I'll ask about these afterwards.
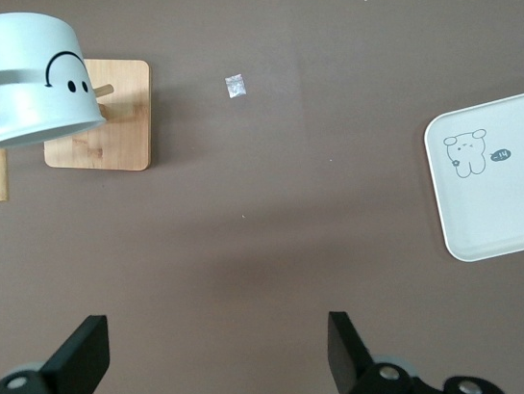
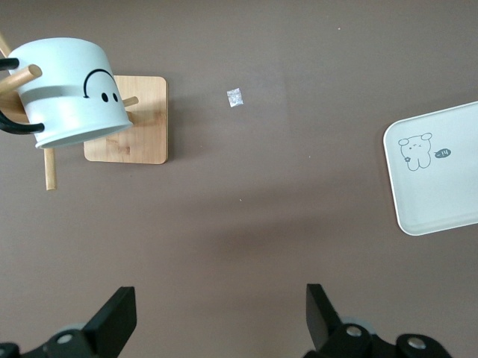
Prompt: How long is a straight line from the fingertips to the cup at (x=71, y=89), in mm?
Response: 225 millimetres

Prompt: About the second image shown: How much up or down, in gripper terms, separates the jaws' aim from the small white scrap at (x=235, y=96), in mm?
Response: Up 186 millimetres

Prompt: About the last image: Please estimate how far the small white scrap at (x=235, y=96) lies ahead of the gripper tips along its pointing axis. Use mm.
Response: 382 millimetres

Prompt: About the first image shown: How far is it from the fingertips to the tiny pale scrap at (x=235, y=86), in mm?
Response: 425 millimetres

